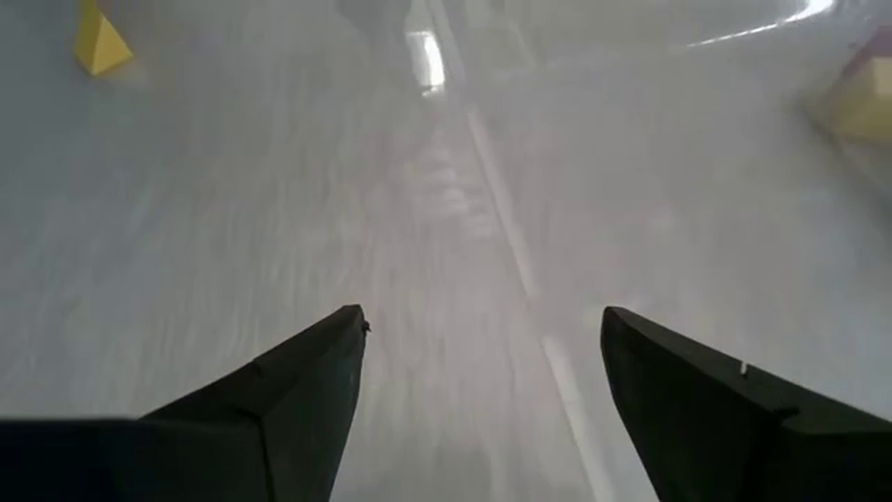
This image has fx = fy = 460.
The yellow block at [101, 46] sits 337 mm from the gripper's fingertips.
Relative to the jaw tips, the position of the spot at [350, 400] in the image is lower.
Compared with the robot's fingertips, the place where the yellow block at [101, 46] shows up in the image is higher.
